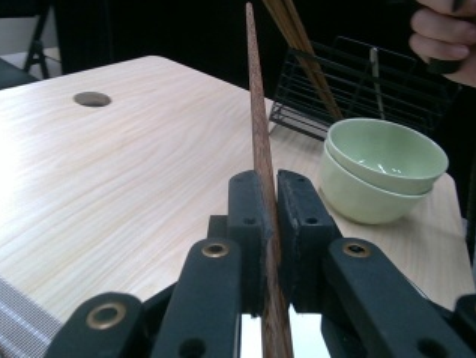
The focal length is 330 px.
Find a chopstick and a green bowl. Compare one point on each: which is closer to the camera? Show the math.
Chopstick: pixel (277, 328), depth ≈ 7.7 cm
Green bowl: pixel (371, 205), depth ≈ 32.7 cm
Depths: 7.7 < 32.7
Closer to the camera: chopstick
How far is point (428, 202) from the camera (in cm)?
44.3
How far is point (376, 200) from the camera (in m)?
0.320
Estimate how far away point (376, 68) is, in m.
0.381
